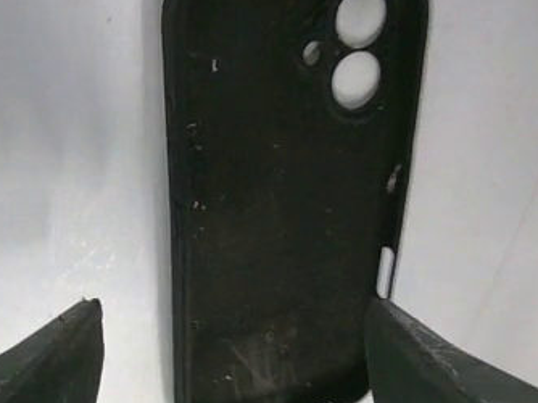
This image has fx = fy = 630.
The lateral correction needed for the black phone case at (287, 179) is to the right.
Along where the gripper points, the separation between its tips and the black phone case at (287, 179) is 52 millimetres.
